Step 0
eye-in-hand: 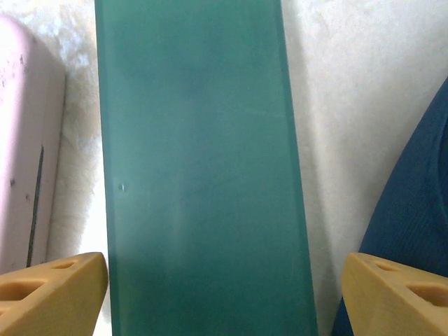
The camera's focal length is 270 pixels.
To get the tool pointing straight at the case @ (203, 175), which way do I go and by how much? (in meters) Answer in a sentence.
Go 0.009 meters left and 0.027 meters up.

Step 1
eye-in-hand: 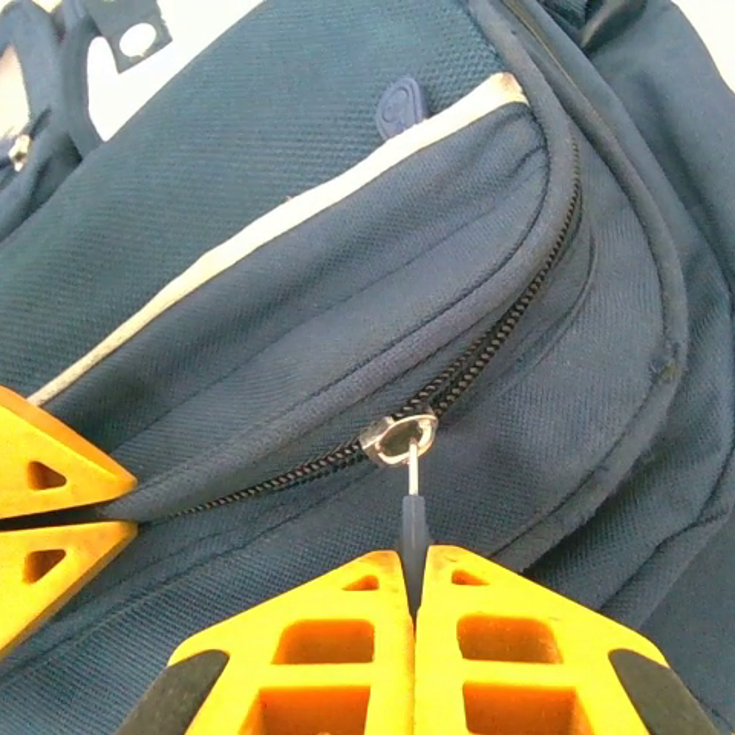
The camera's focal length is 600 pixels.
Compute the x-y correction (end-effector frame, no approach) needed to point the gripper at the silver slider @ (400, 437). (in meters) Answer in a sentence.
Correction is 0.005 meters left and 0.012 meters up.

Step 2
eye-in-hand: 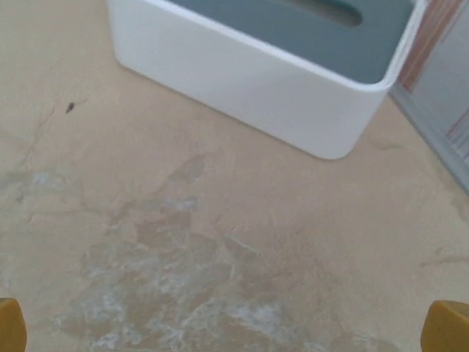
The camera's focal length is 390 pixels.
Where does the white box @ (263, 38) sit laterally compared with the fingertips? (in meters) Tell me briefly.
Best guess: 0.020 meters right.

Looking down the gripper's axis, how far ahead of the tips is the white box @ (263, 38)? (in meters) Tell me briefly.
Looks like 0.155 meters.

